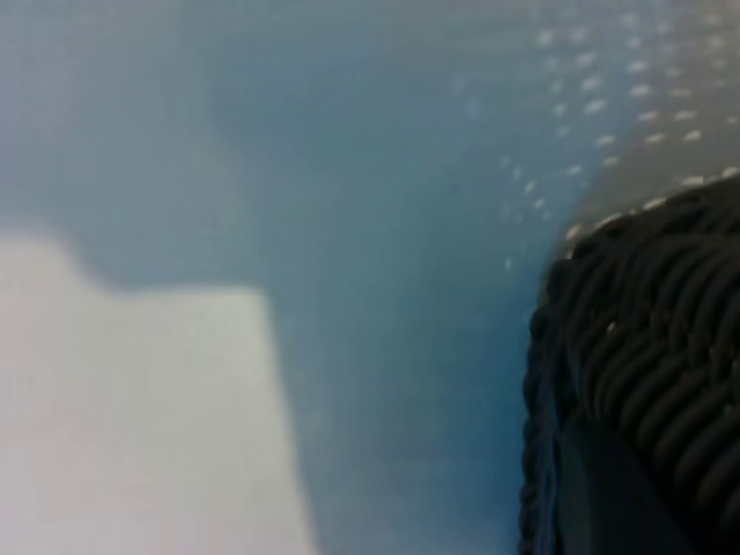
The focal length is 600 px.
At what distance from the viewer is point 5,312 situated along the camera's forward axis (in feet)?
0.387

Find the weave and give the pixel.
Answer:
[659, 337]
